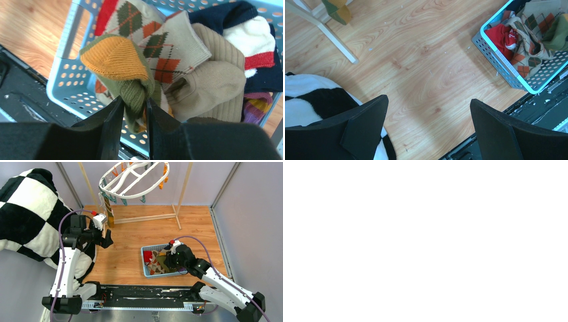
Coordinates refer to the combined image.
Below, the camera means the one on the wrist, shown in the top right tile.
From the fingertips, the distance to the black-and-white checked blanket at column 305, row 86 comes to 10 in.
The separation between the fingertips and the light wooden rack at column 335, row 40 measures 13 in.
